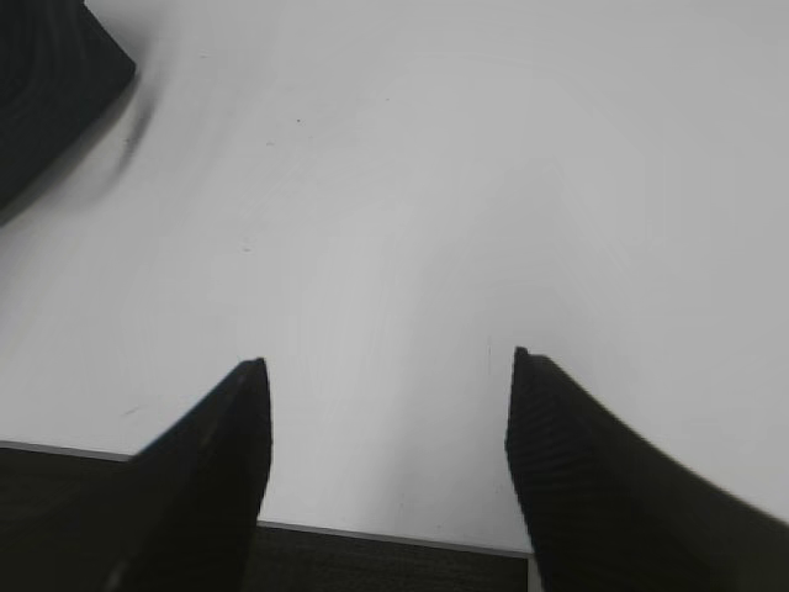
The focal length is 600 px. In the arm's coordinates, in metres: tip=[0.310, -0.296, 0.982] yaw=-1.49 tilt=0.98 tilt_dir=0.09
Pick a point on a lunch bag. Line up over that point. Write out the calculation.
Lunch bag: at (49, 88)
Where the gripper would land: (391, 550)
Error right in the picture ≈ -0.220 m
Error up in the picture ≈ 0.278 m
Picture right, in the arm's axes = (cos(yaw), sin(yaw)) = (cos(-1.49), sin(-1.49)) = (0.081, -0.997)
Picture up, in the arm's axes = (-sin(yaw), cos(yaw)) = (0.997, 0.081)
Move = error right * picture right + error up * picture up = -0.220 * (0.081, -0.997) + 0.278 * (0.997, 0.081) = (0.259, 0.242) m
Goal = tip + move = (0.310, -0.296) + (0.259, 0.242) = (0.569, -0.054) m
Distance to move = sqrt(0.259^2 + 0.242^2) = 0.354 m
Already lined up (within 0.02 m)? 0.354 >= 0.02, so no
